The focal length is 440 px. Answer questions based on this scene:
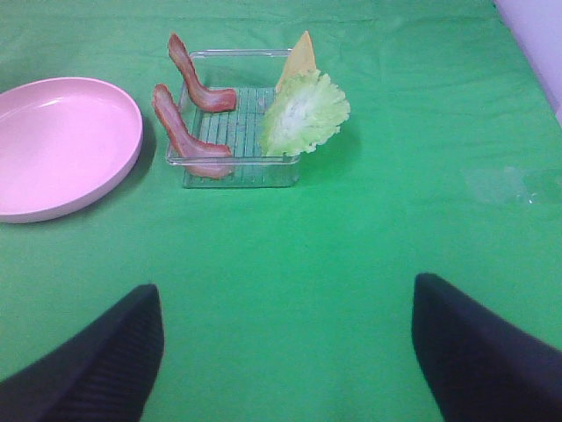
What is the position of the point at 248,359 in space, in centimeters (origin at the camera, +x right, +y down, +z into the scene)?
(-2.5, 12.8, 34.5)

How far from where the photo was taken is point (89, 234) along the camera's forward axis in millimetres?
423

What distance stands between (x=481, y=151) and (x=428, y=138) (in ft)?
0.191

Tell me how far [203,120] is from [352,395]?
344 mm

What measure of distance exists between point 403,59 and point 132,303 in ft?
1.899

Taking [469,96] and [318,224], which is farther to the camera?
[469,96]

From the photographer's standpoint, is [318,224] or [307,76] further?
[307,76]

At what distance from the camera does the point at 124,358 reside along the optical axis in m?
0.093

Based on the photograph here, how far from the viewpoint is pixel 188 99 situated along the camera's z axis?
52.8cm

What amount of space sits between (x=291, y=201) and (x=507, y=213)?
21.2cm

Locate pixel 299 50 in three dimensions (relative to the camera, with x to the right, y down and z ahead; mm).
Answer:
(21, -164, 500)

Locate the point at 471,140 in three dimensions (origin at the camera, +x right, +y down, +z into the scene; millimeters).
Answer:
(215, -62, 500)

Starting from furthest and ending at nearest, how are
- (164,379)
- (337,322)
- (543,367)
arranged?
(337,322)
(164,379)
(543,367)

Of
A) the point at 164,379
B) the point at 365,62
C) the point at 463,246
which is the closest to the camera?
the point at 164,379

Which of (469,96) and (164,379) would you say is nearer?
(164,379)

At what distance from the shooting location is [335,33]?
0.647m

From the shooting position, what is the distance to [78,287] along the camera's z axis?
0.387 m

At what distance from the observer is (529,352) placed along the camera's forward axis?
3.10 inches

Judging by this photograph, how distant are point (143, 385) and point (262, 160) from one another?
0.331 m

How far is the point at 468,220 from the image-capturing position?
1.404ft

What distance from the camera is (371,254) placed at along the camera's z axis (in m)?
0.404

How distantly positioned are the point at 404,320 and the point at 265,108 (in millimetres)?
300

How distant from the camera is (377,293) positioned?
0.379 m
